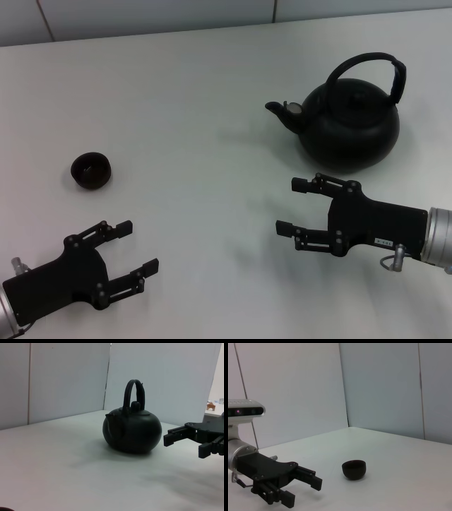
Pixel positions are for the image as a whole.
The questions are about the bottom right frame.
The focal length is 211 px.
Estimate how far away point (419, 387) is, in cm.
64.1
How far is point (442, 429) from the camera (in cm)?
61.0
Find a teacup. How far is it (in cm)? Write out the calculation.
Location: (354, 469)
Edge pixels: (342, 470), (366, 470)
Span in the image = 366 − 342 = 24 px
Real span ≈ 4.9 cm
Depth = focal length × real span ÷ span in the image = 211 × 4.9 ÷ 24 = 43.1 cm
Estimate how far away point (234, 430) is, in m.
0.41
